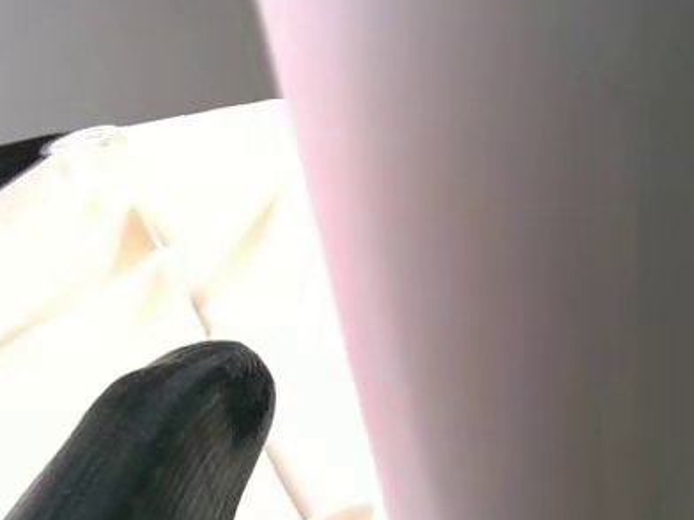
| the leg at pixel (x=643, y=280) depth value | 4.3 cm |
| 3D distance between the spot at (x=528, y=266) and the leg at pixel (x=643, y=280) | 0.7 cm |
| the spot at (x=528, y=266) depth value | 4.5 cm |
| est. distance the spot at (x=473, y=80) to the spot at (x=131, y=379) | 6.1 cm |
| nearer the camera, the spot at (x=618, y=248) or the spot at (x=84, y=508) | the spot at (x=618, y=248) |
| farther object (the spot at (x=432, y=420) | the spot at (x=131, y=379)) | the spot at (x=131, y=379) |
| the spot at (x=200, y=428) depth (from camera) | 7.8 cm |
